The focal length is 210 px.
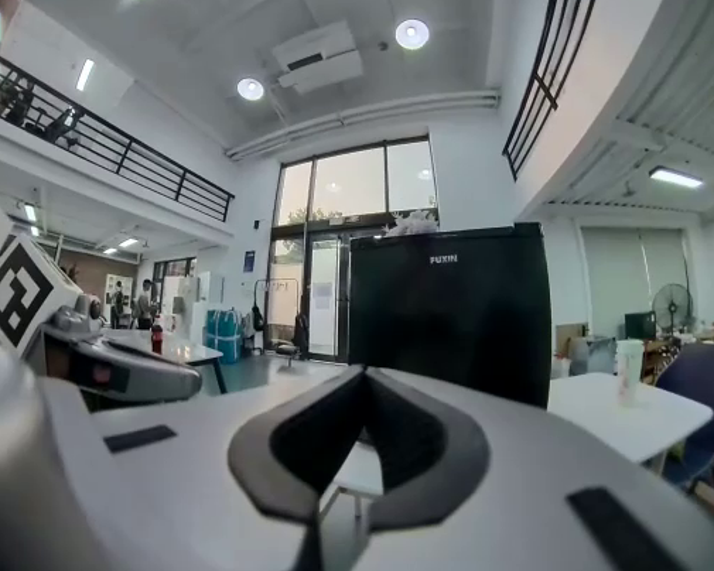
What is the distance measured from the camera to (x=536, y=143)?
191.9cm

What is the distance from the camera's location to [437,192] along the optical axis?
3.296 m

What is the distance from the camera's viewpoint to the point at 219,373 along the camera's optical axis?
4.082 ft

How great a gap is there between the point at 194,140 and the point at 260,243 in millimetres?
2838

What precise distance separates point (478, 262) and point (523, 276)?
87 mm

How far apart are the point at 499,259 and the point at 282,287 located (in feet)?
13.896

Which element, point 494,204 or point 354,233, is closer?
point 494,204

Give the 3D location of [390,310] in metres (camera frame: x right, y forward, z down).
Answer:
(0.067, 0.421, 0.050)

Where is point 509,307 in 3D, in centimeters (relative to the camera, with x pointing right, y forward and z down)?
(26.9, 32.7, 4.4)

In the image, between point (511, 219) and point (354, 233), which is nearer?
point (511, 219)

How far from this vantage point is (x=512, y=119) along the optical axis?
239.6cm

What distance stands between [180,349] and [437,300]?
161.7cm

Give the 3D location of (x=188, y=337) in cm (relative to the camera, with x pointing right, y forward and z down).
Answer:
(-360.1, 393.0, 117.2)

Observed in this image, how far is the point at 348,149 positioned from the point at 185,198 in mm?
3611

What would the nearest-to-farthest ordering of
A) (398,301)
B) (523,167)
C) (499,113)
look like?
(398,301)
(523,167)
(499,113)

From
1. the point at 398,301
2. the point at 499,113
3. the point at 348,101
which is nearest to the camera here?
the point at 398,301

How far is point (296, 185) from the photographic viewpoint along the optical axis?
4448mm

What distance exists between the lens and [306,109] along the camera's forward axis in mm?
4079

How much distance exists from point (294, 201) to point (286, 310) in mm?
2344

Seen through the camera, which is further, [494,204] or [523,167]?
[494,204]

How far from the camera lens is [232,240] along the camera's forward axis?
4.439 metres

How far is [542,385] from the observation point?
0.947 ft

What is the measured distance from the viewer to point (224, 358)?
3.222m
